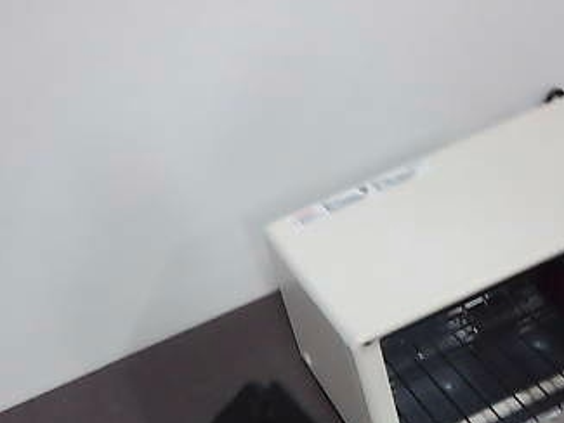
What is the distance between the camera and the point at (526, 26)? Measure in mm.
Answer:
979
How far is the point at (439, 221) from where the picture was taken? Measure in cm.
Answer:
68.7
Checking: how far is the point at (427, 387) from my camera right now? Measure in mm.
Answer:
742
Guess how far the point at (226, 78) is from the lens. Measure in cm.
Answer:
86.6
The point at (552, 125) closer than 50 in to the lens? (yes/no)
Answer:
yes
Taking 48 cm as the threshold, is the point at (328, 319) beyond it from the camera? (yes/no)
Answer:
yes
